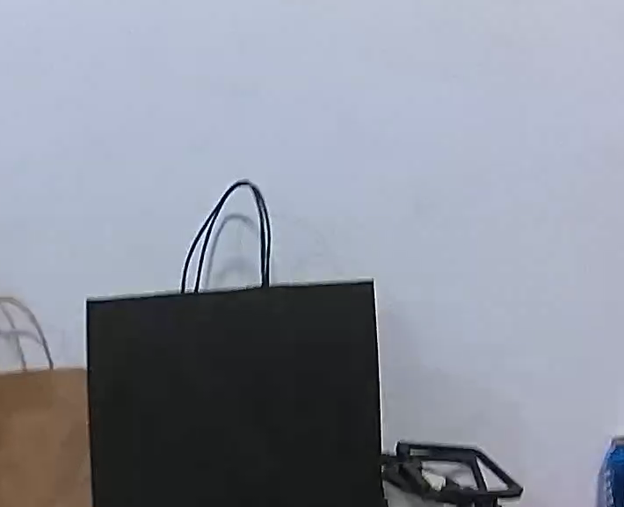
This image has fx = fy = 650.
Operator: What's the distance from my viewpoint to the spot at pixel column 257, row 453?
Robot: 51.7 cm
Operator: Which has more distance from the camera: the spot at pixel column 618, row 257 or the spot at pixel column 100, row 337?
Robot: The spot at pixel column 618, row 257
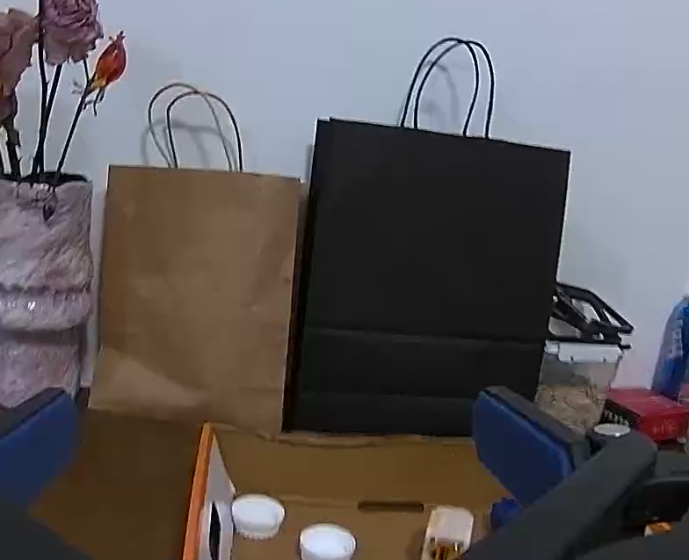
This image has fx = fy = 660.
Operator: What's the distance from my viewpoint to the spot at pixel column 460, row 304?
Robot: 64.2 cm
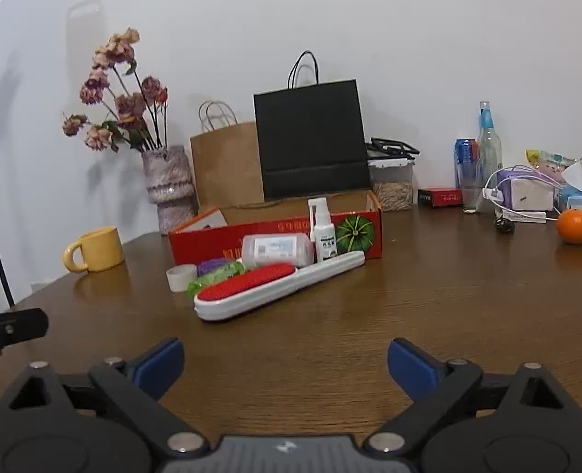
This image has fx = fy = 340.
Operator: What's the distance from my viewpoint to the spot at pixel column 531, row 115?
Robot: 74.9 cm
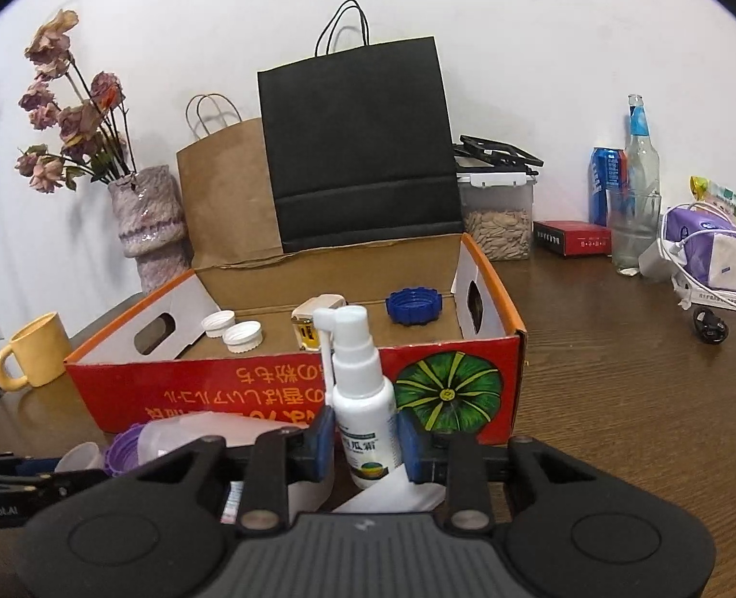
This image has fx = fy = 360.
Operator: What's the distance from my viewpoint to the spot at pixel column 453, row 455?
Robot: 8.0 cm
